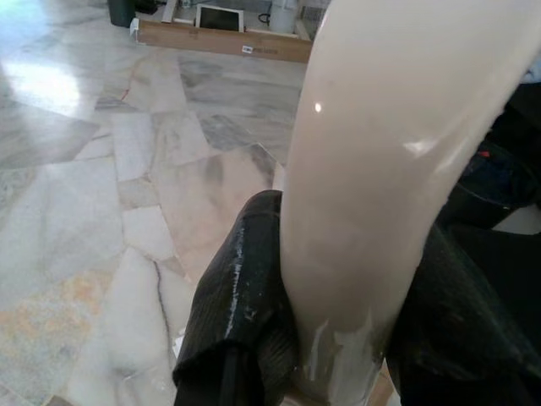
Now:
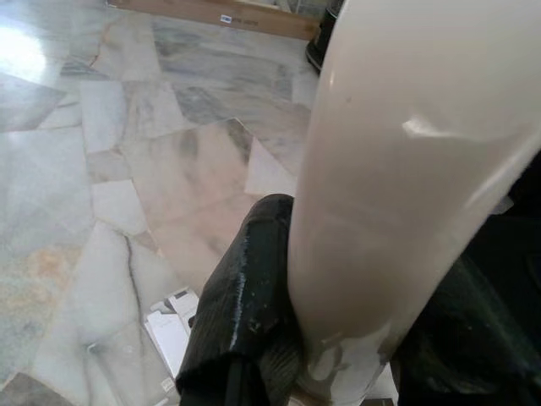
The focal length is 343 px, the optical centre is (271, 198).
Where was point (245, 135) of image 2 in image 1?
[268, 160]
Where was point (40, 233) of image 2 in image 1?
[75, 259]
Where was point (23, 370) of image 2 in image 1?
[58, 393]
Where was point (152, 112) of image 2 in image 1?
[179, 140]
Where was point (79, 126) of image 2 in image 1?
[111, 156]
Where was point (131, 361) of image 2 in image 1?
[160, 386]
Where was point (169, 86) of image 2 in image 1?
[194, 115]
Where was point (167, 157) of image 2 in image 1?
[193, 184]
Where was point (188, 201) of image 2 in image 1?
[213, 226]
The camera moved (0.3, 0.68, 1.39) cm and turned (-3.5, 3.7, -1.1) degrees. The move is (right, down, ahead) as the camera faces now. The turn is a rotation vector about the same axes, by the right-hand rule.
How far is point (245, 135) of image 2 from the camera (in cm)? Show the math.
In image 1: (268, 160)
Lens distortion: small
Corrected for the turn = (268, 160) rotated by (3.5, -3.7, 1.1) degrees = (247, 138)
Parallax in y = 138 - 135 = 3 px, too small to triangulate
Depth ≈ 112.4 cm
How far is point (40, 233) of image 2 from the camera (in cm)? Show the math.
In image 1: (75, 259)
Lens distortion: small
Corrected for the turn = (75, 259) rotated by (3.5, -3.7, 1.1) degrees = (45, 236)
Parallax in x = 45 - 40 = 5 px, too small to triangulate
Depth ≈ 78.1 cm
